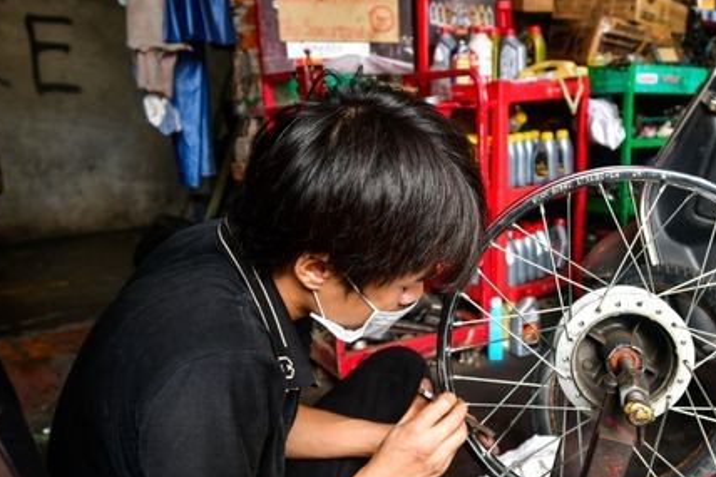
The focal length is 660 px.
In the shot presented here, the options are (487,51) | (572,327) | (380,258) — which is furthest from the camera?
(487,51)

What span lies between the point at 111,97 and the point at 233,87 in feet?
10.3

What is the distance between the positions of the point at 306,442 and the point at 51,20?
18.4ft

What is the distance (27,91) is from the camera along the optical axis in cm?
590

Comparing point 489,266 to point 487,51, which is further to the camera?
point 487,51

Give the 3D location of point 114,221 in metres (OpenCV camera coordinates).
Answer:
(-2.22, -0.13, 6.50)

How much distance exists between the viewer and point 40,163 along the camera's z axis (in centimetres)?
602

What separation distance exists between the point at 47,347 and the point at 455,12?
2731 mm

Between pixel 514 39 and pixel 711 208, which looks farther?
pixel 514 39

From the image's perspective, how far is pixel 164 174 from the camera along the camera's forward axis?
6.66 m

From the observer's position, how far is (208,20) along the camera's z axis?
10.9 feet

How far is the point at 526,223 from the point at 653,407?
2.15m

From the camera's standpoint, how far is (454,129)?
38.1 inches

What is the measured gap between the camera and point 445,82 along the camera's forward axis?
342 centimetres

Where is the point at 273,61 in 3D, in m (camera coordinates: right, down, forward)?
(-0.37, -0.79, 3.15)

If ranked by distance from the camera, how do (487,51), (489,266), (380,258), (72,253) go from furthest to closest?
(72,253) → (487,51) → (489,266) → (380,258)

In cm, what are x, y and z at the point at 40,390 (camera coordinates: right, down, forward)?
(-129, 63, 287)

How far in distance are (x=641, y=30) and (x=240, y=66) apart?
7.39 ft

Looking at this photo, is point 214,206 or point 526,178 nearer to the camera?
point 526,178

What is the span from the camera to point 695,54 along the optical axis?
4.23 meters

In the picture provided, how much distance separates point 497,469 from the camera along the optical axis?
143 cm

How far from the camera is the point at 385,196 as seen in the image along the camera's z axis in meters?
0.85

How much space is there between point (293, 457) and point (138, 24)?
99.5 inches
